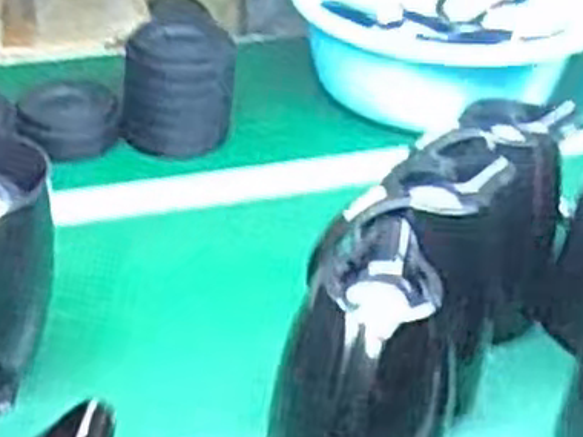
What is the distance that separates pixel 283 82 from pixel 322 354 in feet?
2.30

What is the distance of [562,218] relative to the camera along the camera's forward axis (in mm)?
907

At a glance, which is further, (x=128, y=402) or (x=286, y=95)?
(x=286, y=95)

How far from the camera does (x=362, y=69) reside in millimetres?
1293

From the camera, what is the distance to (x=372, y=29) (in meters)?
1.29

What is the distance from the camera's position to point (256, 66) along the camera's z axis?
4.279 ft

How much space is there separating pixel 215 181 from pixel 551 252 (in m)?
0.42

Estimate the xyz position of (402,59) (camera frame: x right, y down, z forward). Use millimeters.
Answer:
(139, -201, 1283)

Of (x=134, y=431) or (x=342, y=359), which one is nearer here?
(x=342, y=359)

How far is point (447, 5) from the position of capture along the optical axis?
1.29m

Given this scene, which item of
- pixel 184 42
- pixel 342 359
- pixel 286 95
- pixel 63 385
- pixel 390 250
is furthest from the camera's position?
pixel 286 95

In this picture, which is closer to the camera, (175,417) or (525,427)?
(525,427)

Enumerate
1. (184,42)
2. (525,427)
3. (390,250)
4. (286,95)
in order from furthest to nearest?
1. (286,95)
2. (184,42)
3. (525,427)
4. (390,250)

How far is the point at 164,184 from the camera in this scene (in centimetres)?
118.5

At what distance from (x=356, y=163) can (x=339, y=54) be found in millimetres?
184

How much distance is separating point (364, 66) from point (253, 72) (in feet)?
0.46

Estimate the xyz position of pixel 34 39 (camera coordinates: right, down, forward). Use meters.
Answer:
(-0.432, -0.302, 1.676)

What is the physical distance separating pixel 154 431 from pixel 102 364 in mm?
93

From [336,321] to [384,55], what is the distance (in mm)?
699

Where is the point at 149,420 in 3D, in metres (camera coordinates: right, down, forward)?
(-0.144, 0.206, 1.024)

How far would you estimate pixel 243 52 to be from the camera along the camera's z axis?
51.33 inches

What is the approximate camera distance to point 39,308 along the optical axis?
0.82 meters

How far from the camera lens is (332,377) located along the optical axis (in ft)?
2.13
